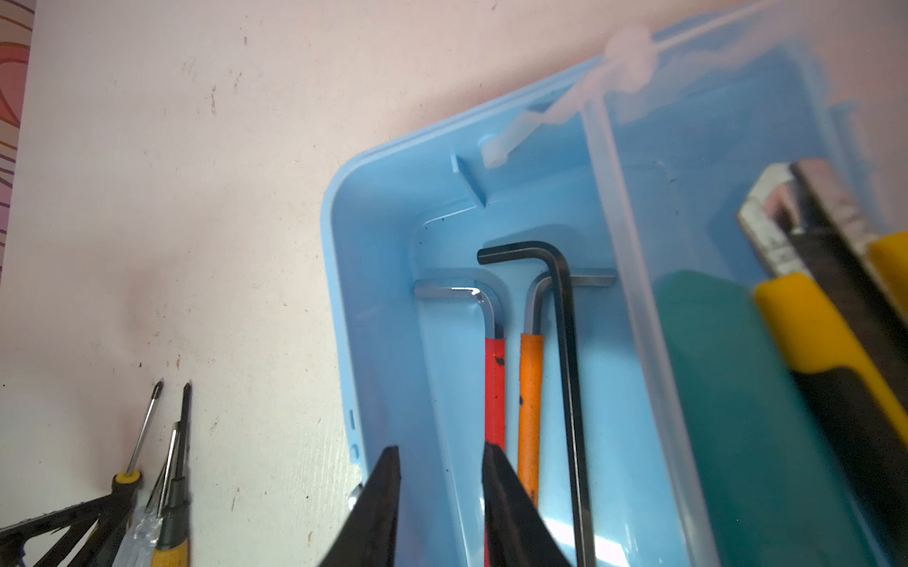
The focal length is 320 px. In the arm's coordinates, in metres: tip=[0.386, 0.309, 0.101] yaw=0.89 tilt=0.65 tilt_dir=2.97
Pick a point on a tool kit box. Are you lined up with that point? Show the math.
Tool kit box: at (344, 294)
Where the gripper would land if lowered straight down: (485, 396)
Gap right in the image ≈ -0.042 m
Gap up in the image ≈ 0.049 m
Image right, in the arm's axes = (cos(yaw), sin(yaw)) = (cos(0.89), sin(0.89)) = (0.629, 0.777)
Image up, in the arm's axes = (-sin(yaw), cos(yaw)) = (-0.777, 0.629)
Move = gap right * image right + gap up * image up = -0.042 * (0.629, 0.777) + 0.049 * (-0.777, 0.629) = (-0.064, -0.002) m
New position = tip + move = (0.386, 0.309) + (-0.064, -0.002) = (0.322, 0.307) m
Distance to move = sqrt((-0.064)^2 + (-0.002)^2) = 0.064 m
Lined up (within 0.02 m)? 0.064 >= 0.02, so no
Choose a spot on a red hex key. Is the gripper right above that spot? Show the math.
Red hex key: at (494, 383)
Where the gripper would land if lowered straight down: (485, 396)
Gap right in the image ≈ 0.006 m
Gap up in the image ≈ 0.007 m
Image right, in the arm's axes = (cos(yaw), sin(yaw)) = (cos(0.89), sin(0.89)) = (0.629, 0.777)
Image up, in the arm's axes = (-sin(yaw), cos(yaw)) = (-0.777, 0.629)
Move = gap right * image right + gap up * image up = 0.006 * (0.629, 0.777) + 0.007 * (-0.777, 0.629) = (-0.002, 0.009) m
New position = tip + move = (0.386, 0.309) + (-0.002, 0.009) = (0.384, 0.318) m
Distance to move = sqrt((-0.002)^2 + 0.009^2) = 0.009 m
Lined up (within 0.02 m)? 0.009 < 0.02, so yes
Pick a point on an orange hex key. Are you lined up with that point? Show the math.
Orange hex key: at (531, 392)
Where the gripper would land if lowered straight down: (485, 396)
Gap right in the image ≈ 0.024 m
Gap up in the image ≈ 0.004 m
Image right, in the arm's axes = (cos(yaw), sin(yaw)) = (cos(0.89), sin(0.89)) = (0.629, 0.777)
Image up, in the arm's axes = (-sin(yaw), cos(yaw)) = (-0.777, 0.629)
Move = gap right * image right + gap up * image up = 0.024 * (0.629, 0.777) + 0.004 * (-0.777, 0.629) = (0.012, 0.021) m
New position = tip + move = (0.386, 0.309) + (0.012, 0.021) = (0.398, 0.330) m
Distance to move = sqrt(0.012^2 + 0.021^2) = 0.024 m
Lined up (within 0.02 m)? 0.024 >= 0.02, so no
